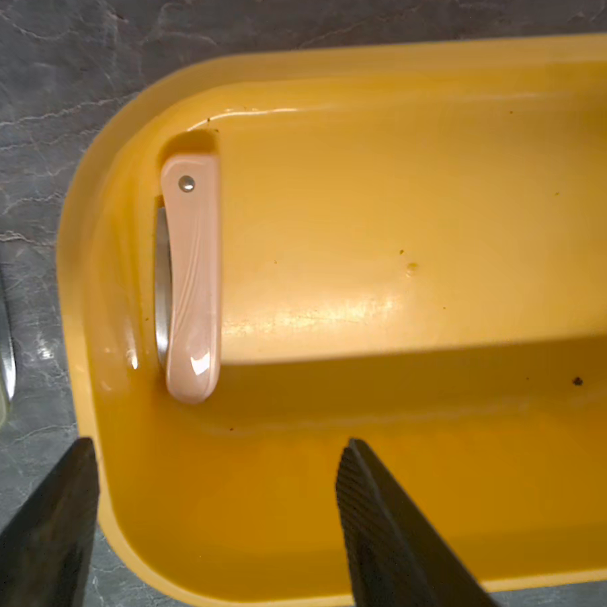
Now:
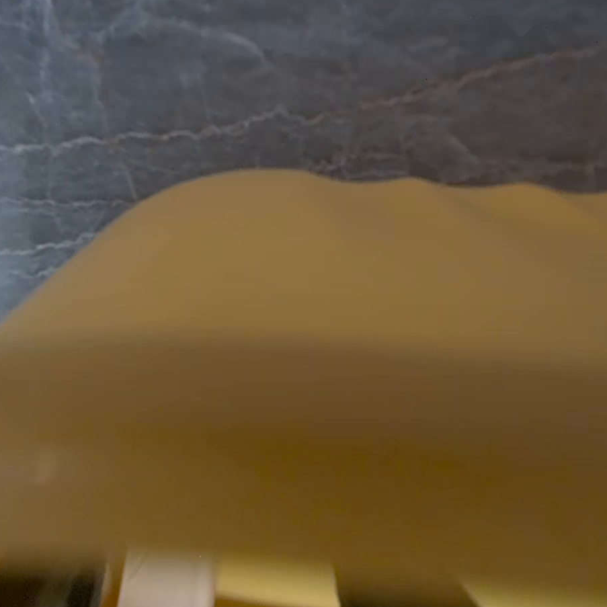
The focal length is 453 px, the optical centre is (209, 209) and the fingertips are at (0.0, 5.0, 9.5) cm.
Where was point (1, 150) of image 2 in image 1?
[92, 104]
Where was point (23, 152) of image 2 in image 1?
[103, 103]
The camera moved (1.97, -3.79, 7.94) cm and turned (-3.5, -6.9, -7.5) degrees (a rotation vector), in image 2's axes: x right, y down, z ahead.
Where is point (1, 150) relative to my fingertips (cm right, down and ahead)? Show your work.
Match in image 1: (92, 104)
Lens distortion: small
Corrected for the turn = (92, 104) rotated by (3.5, 6.9, 7.5) degrees = (163, 66)
Disparity in x = 163 − 1 = 162 px
Pixels from centre = 163 − 209 = -46 px
Depth = (focal length × move right − pixels from centre × move ahead) ÷ disparity = (453 × 1.97 − (-46) × 7.94) ÷ 162 = (892.41 − (-365.24)) ÷ 162 = 1257.65 ÷ 162 = 7.8 cm
Right of the camera = (x − centre x) × depth ÷ focal length = (1 − 209) × 7.8 ÷ 453 = -3.6 cm
Down from the camera = (y − centre y) × depth ÷ focal length = (150 − 209) × 7.8 ÷ 453 = -1.0 cm
From the fingertips = (right, down, depth) − fingertips = (-3.6, -1.0, 7.8) − (0.0, 5.0, 9.5) = (-3.6, -6.0, -1.7) cm
Would the fingertips close on that exact spot? no
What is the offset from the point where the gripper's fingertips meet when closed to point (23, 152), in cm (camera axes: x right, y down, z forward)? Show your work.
Match in image 1: (103, 103)
Lens distortion: small
Corrected for the turn = (103, 103) rotated by (3.5, 6.9, 7.5) degrees = (174, 66)
Disparity in x = 174 − 23 = 151 px
Pixels from centre = 174 − 209 = -35 px
Depth = (focal length × move right − pixels from centre × move ahead) ÷ disparity = (453 × 1.97 − (-35) × 7.94) ÷ 151 = (892.41 − (-277.9)) ÷ 151 = 1170.31 ÷ 151 = 7.8 cm
Right of the camera = (x − centre x) × depth ÷ focal length = (23 − 209) × 7.8 ÷ 453 = -3.2 cm
Down from the camera = (y − centre y) × depth ÷ focal length = (152 − 209) × 7.8 ÷ 453 = -1.0 cm
From the fingertips = (right, down, depth) − fingertips = (-3.2, -1.0, 7.8) − (0.0, 5.0, 9.5) = (-3.2, -6.0, -1.7) cm
Would the fingertips close on that exact spot? no
